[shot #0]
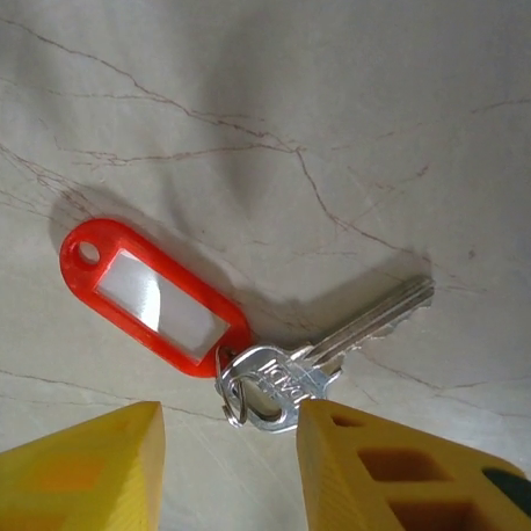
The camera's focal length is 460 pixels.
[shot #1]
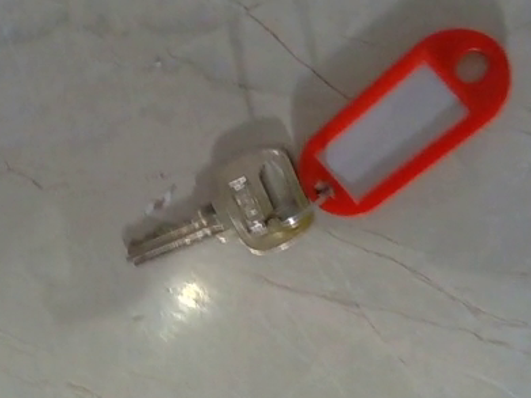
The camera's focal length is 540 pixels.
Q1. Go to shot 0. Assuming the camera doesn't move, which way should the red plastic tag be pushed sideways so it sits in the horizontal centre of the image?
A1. right

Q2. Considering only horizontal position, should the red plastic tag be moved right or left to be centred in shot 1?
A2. left

